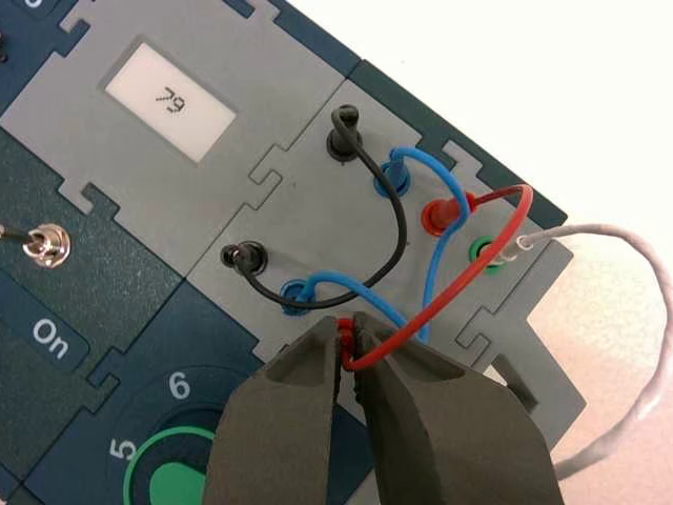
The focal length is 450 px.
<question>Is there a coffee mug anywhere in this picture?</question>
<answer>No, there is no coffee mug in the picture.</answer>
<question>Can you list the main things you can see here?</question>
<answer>Gripper jaws, coloured cables, plugs, sockets, a small display, a green knob, a metal toggle switch</answer>
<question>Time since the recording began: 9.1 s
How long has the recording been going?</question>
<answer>9.1 s</answer>
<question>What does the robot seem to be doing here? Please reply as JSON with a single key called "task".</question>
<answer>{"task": "plugging in or unplugging a cable on a panel"}</answer>
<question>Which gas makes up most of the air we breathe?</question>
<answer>Nitrogen</answer>
<question>Kindly provide the distance between the blue plug located at (296,289) and the point at (272,165). Roughly is fine. Reply in plain English.</question>
<answer>The distance is about 5 cm.</answer>
